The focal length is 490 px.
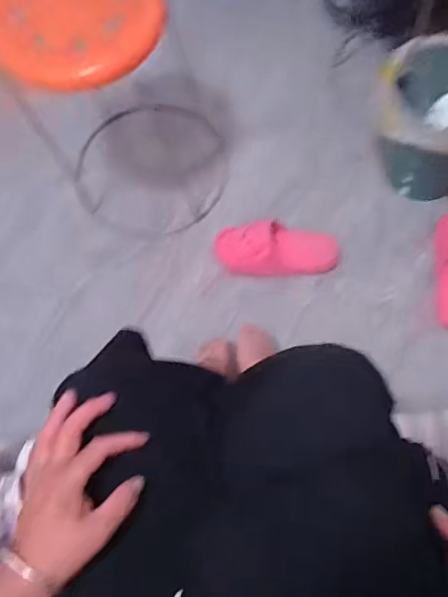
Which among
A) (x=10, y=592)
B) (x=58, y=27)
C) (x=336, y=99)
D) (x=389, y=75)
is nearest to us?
(x=10, y=592)

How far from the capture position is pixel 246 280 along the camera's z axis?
3.495 ft

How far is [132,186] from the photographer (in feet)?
3.98

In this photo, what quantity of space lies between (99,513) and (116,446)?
5.8 cm

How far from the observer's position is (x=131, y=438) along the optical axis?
0.43 metres

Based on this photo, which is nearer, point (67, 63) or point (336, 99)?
point (67, 63)

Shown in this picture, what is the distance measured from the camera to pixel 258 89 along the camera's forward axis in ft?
4.46

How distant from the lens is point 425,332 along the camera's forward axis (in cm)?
100.0

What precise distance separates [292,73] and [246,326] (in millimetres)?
778

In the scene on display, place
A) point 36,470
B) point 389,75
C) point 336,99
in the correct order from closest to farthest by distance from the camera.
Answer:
point 36,470 < point 389,75 < point 336,99

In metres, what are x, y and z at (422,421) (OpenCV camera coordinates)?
(0.217, 0.135, 0.492)

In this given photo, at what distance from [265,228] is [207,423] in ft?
2.16

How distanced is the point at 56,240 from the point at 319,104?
2.534ft

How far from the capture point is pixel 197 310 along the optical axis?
42.34 inches

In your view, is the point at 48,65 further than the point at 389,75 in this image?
No

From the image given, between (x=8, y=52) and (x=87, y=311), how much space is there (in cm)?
51.8

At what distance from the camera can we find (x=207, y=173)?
121.4cm

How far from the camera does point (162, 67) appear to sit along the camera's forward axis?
1.14 metres

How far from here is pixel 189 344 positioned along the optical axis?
1.05 metres

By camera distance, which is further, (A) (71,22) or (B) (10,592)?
(A) (71,22)

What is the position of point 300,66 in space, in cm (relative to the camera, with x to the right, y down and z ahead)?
(21.8, -60.1, 137.6)

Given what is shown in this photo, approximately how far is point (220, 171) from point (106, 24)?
0.40 m

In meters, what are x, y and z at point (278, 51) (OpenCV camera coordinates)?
(0.159, -0.629, 1.366)
